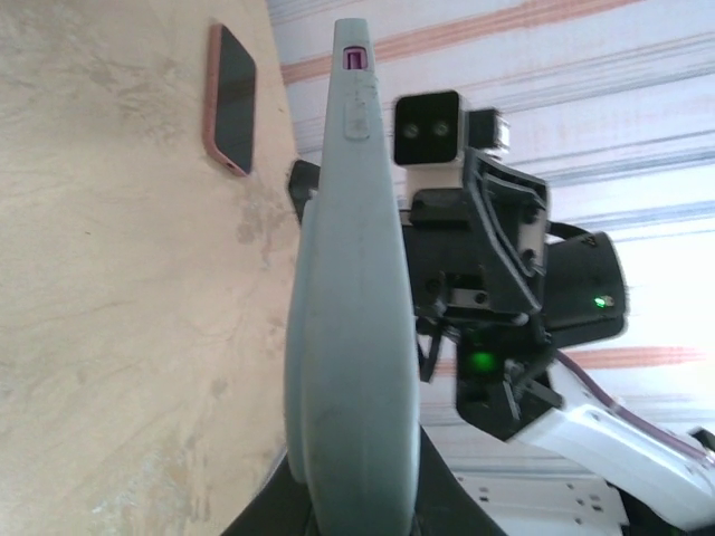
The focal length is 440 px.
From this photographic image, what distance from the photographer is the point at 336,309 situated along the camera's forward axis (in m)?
0.059

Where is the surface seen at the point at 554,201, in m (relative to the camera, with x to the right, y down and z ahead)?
(0.300, -0.095, 0.644)

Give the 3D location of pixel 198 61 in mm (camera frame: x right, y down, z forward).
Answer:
(-149, -196, 416)

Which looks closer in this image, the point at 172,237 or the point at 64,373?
the point at 64,373

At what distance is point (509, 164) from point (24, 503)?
64.1 centimetres

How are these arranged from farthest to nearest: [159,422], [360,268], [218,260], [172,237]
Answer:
[218,260] > [172,237] > [159,422] > [360,268]

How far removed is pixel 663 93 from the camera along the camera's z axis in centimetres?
57.2

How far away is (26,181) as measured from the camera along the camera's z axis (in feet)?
0.794

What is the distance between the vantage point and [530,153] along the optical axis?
2.071 ft

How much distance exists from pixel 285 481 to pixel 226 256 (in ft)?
1.257

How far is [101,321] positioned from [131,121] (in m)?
0.151

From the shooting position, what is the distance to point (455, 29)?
1.977 ft

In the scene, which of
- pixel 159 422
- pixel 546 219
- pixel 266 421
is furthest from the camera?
pixel 266 421

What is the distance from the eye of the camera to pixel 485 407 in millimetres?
331

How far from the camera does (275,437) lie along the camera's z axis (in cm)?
48.3

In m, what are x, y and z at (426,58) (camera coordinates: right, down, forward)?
(0.105, -0.297, 0.622)

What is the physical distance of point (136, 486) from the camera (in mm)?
292

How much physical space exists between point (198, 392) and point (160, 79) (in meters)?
0.264

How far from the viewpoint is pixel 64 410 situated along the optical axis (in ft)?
0.816

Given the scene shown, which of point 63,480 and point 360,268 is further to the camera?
point 63,480

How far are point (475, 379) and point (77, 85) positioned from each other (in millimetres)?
345

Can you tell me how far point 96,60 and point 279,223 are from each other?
282 millimetres
